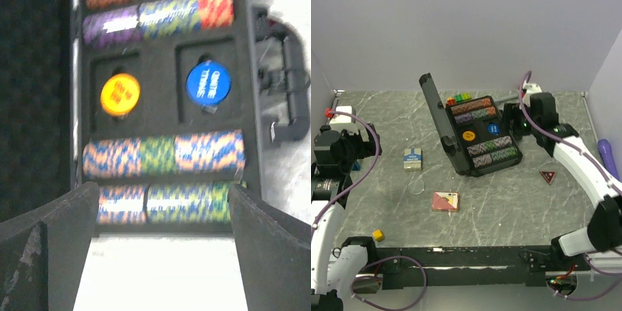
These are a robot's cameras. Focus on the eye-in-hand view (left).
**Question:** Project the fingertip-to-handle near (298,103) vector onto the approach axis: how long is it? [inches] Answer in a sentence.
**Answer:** The forward offset of the handle near (298,103) from the gripper's fingertips along the gripper's pointing direction is 6.2 in.

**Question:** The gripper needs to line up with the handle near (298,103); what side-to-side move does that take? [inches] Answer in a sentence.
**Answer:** The side-to-side move that centers the gripper on the handle near (298,103) is 5.6 in to the right.

